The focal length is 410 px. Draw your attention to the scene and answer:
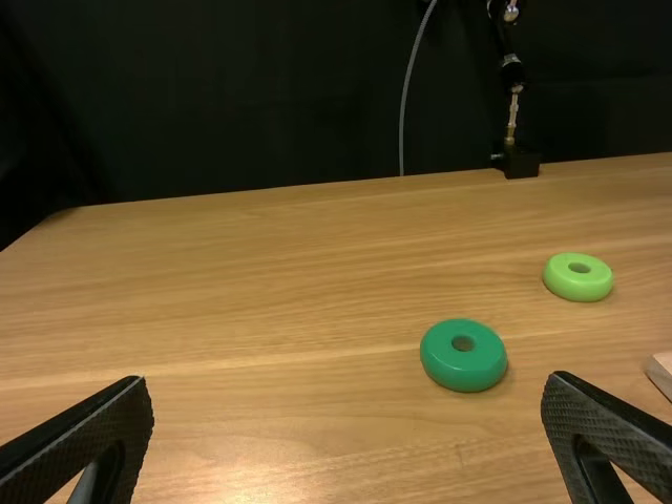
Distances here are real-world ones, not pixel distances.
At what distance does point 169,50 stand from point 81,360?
0.467 m

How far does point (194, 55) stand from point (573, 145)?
642 millimetres

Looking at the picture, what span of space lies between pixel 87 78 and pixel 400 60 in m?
0.469

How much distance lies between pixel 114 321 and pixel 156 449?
157 mm

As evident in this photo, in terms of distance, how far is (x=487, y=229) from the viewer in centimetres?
45.4

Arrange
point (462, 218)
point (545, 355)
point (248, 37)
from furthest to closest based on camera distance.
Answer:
point (248, 37)
point (462, 218)
point (545, 355)

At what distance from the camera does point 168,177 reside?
0.687 metres

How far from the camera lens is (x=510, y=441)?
236 millimetres

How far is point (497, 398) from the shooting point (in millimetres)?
263

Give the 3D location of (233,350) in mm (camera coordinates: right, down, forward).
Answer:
(-83, 79, 323)

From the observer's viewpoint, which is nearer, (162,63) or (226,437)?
(226,437)

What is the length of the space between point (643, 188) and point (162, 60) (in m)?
0.681

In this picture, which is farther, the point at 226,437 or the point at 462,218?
the point at 462,218

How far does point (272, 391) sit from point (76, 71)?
0.589 meters

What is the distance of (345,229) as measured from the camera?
482 millimetres

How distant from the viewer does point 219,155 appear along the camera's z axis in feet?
2.216

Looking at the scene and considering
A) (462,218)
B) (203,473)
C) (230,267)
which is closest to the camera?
(203,473)

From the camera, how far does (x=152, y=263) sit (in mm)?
452

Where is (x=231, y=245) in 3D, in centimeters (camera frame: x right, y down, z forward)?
(-12.4, -0.6, 47.1)

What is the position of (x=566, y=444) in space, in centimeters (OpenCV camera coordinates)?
(4.0, 3.5, 7.2)

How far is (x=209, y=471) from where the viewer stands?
235 millimetres

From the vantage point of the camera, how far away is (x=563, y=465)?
0.072 metres

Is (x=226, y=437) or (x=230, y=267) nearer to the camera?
(x=226, y=437)
